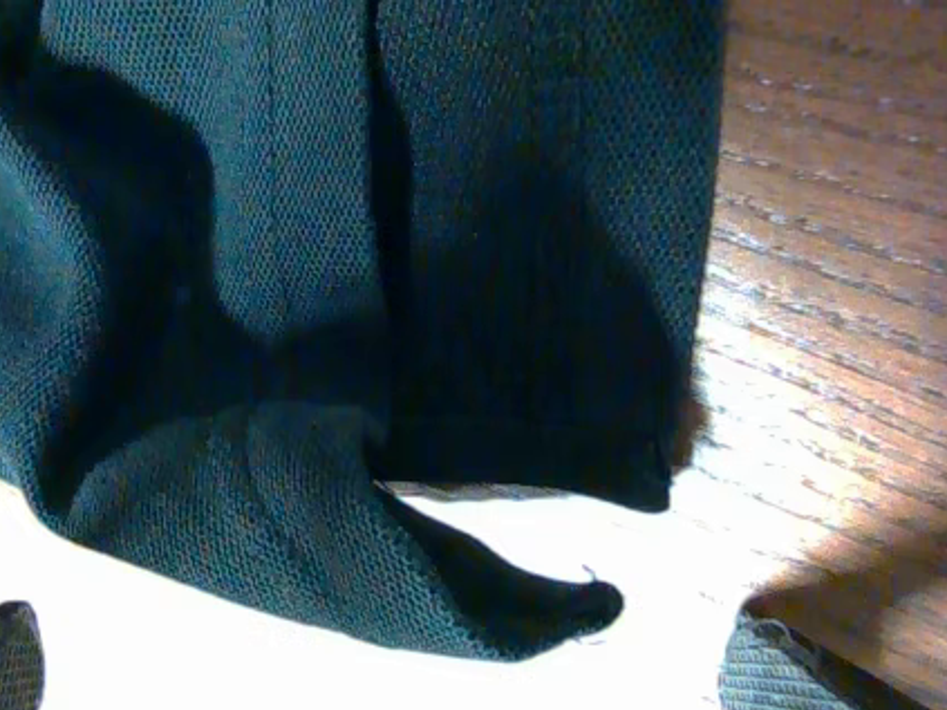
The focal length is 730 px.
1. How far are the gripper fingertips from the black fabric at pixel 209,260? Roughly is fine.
0.06 m
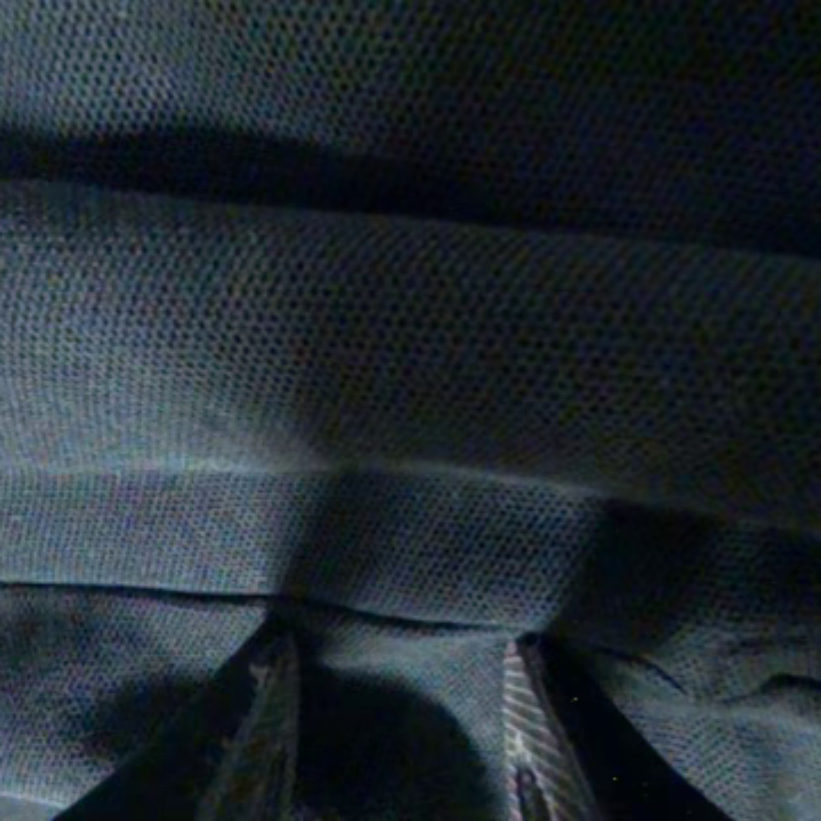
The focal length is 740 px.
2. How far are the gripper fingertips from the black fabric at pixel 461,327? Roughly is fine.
0.05 m
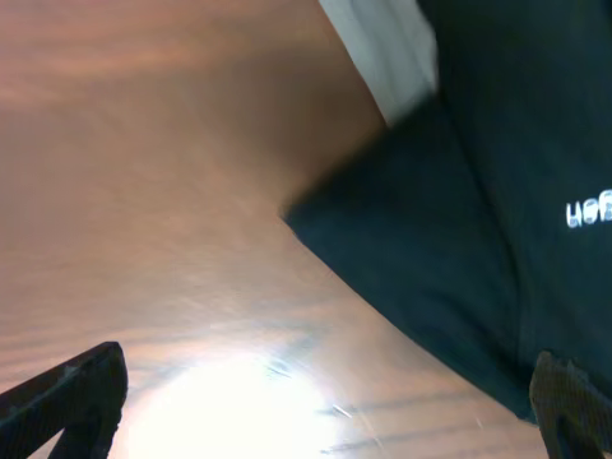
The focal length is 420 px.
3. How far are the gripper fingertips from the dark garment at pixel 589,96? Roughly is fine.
0.24 m
